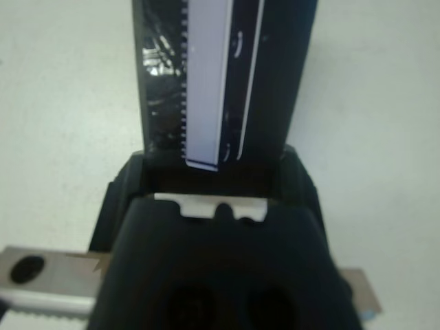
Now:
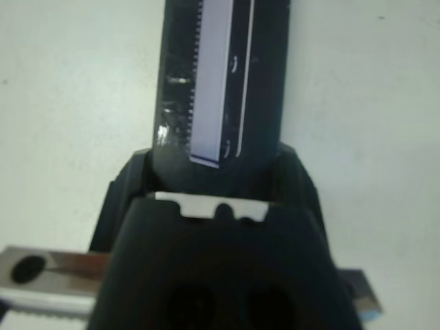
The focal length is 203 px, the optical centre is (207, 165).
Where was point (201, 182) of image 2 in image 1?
moved
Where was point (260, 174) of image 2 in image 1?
moved
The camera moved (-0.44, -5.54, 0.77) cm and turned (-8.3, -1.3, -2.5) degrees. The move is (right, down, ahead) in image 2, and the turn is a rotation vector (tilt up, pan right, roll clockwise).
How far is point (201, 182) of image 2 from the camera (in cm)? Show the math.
Same point in image 1: it moved, so can't triangulate
Depth by eye ≈ 9.0 cm
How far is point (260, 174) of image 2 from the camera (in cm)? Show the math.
Same point in image 1: it moved, so can't triangulate
Depth by eye ≈ 8.9 cm
